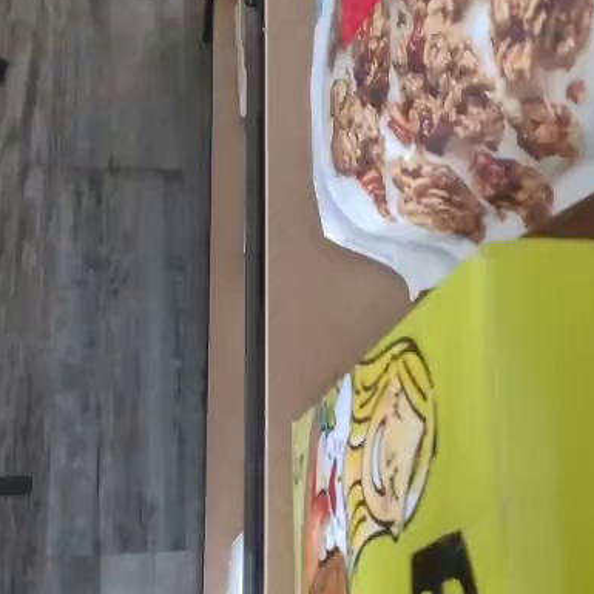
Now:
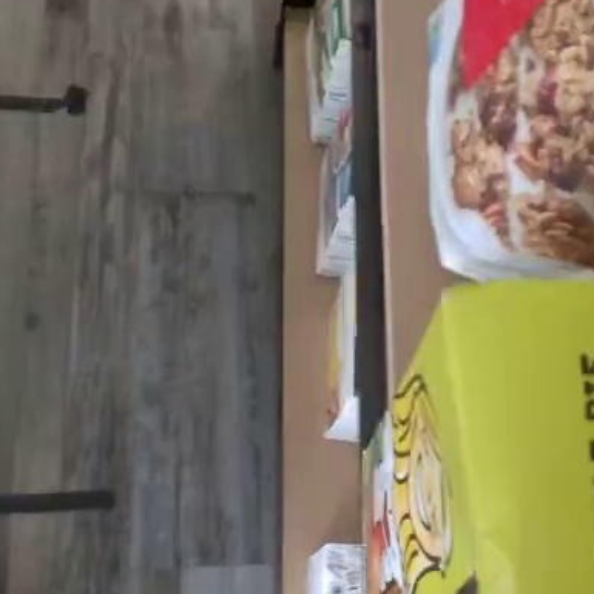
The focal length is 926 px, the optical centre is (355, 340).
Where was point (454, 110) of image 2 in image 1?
[333, 69]
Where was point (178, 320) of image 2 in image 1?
[100, 299]
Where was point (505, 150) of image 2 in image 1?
[379, 112]
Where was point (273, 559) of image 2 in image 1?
[196, 544]
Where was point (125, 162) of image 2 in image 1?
[46, 135]
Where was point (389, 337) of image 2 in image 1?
[267, 311]
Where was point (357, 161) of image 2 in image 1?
[248, 127]
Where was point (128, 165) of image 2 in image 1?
[50, 139]
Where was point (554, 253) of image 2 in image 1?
[432, 223]
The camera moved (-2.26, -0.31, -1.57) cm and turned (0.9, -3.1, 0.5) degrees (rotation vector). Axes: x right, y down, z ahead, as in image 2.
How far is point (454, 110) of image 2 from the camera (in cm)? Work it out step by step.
Same point in image 1: (333, 69)
Lens distortion: small
Without the rotation = (333, 69) rotated by (-0.9, 3.1, -0.5) degrees = (381, 85)
Parallax in x = 381 − 454 = -73 px
Pixels from centre = 381 − 355 = 26 px
Depth = (focal length × move right − pixels from centre × move ahead) / parallax = (926 × (-2.26) − 26 × (-1.57)) / (-73) = (-2092.76 − (-40.82)) / (-73) = -2051.94 / (-73) = 28.1 cm
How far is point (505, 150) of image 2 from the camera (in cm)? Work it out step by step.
Same point in image 1: (379, 112)
Lens distortion: small
Without the rotation = (379, 112) rotated by (-0.9, 3.1, -0.5) degrees = (427, 126)
Parallax in x = 427 − 505 = -78 px
Pixels from centre = 427 − 355 = 72 px
Depth = (focal length × move right − pixels from centre × move ahead) / parallax = (926 × (-2.26) − 72 × (-1.57)) / (-78) = (-2092.76 − (-113.04)) / (-78) = -1979.72 / (-78) = 25.4 cm
